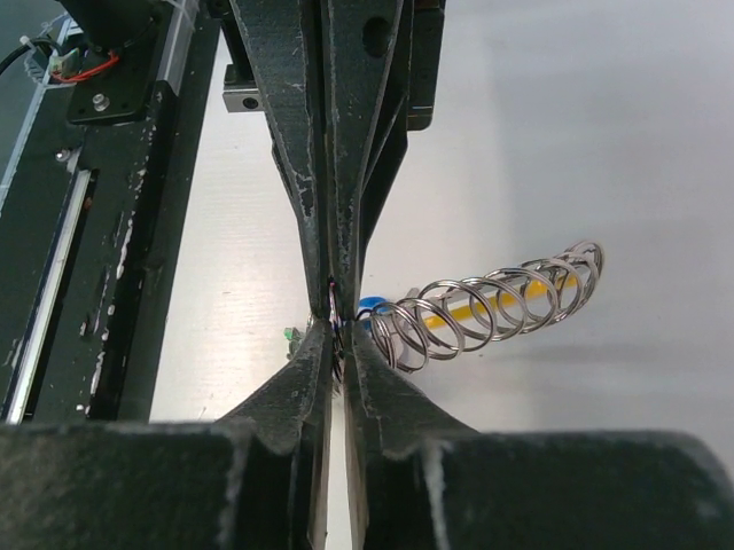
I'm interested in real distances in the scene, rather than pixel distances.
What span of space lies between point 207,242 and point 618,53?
0.32 metres

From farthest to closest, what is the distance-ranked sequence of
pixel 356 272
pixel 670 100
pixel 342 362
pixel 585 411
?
pixel 670 100 > pixel 585 411 > pixel 356 272 > pixel 342 362

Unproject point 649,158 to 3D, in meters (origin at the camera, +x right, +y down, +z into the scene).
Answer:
(0.177, -0.073, 0.316)

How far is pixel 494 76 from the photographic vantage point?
360 mm

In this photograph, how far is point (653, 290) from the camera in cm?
28.3

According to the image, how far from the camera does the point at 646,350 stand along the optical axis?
0.886 ft

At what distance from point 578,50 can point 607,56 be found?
20mm

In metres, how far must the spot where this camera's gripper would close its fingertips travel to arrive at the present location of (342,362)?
0.04

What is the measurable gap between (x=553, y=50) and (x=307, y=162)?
304 mm

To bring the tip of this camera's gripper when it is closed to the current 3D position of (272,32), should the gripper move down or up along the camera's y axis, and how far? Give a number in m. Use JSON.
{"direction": "up", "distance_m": 0.079}

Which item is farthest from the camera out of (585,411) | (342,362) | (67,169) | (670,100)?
(67,169)

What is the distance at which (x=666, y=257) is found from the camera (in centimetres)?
28.9

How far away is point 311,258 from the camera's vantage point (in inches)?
5.60

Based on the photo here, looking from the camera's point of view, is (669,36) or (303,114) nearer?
(303,114)

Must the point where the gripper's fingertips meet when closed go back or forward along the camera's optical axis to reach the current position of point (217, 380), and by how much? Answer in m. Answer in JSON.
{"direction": "forward", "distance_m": 0.148}

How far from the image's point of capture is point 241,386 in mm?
293

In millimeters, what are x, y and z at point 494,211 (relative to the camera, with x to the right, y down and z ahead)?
(81, -40, 316)

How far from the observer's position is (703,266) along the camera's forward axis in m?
0.28

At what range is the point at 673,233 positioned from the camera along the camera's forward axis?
294mm

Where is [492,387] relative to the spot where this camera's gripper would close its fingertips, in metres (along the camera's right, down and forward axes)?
(0.077, 0.045, 0.124)

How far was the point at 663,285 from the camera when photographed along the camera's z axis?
28.3 centimetres

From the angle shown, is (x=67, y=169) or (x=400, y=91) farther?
(x=67, y=169)

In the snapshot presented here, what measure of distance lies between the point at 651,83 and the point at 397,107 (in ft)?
0.87

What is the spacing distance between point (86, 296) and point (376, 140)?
27.4 centimetres

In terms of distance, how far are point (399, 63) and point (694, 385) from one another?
0.23 m

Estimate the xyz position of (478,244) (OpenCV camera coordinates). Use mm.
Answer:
(69, -19, 309)
